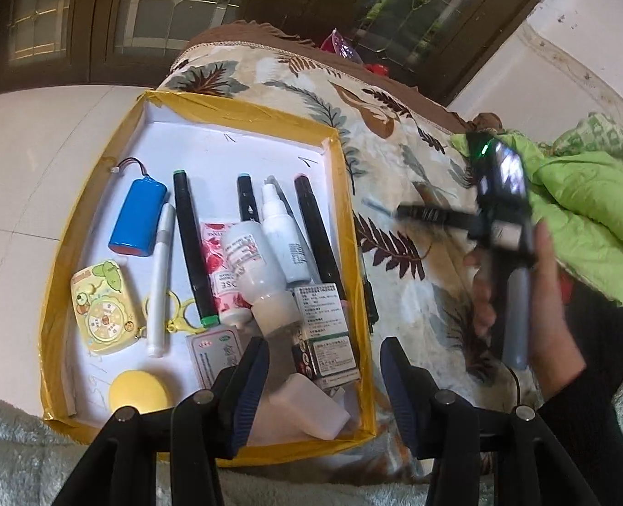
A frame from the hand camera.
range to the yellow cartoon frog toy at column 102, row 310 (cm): 14.9
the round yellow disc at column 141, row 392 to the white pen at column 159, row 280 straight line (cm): 8.2
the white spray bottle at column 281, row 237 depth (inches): 8.7
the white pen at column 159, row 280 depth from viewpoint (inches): 7.2
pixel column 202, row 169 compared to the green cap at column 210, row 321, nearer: green cap at column 210, row 321
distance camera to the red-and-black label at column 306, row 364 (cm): 18.2
